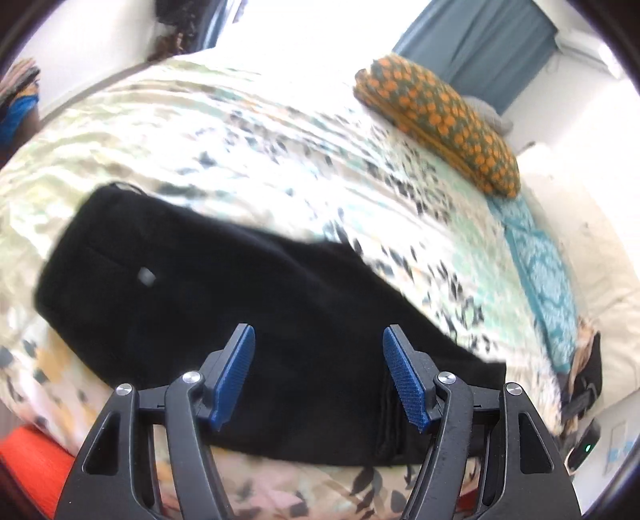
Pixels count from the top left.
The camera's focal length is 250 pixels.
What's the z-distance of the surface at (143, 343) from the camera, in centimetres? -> It's roughly 15.1 cm from the lens.
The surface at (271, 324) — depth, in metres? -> Around 0.223 m.
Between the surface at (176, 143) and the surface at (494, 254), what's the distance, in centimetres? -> They're about 92.1 cm apart.
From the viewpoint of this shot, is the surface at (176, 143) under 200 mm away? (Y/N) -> N
